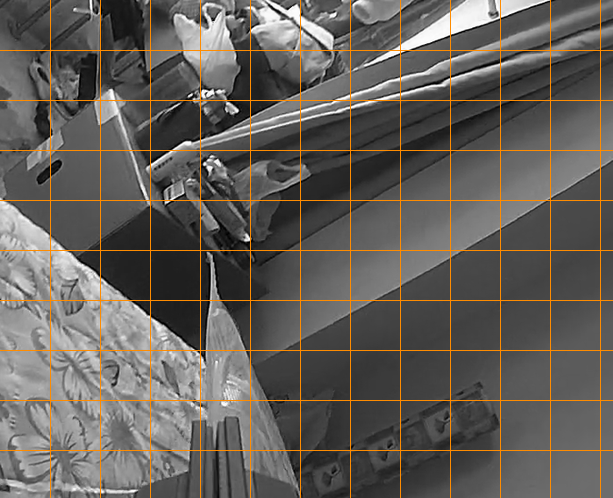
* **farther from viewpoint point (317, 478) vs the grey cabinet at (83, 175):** point (317, 478)
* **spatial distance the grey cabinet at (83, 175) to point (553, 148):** 4.0ft
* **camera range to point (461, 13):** 6.1ft
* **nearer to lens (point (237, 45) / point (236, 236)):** point (236, 236)
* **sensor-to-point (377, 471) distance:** 5.2ft
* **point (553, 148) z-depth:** 4.7ft
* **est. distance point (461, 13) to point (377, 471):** 5.4ft
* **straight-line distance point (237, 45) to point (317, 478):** 4.4ft
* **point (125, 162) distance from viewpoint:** 3.2ft
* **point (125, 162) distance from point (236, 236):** 1.2ft
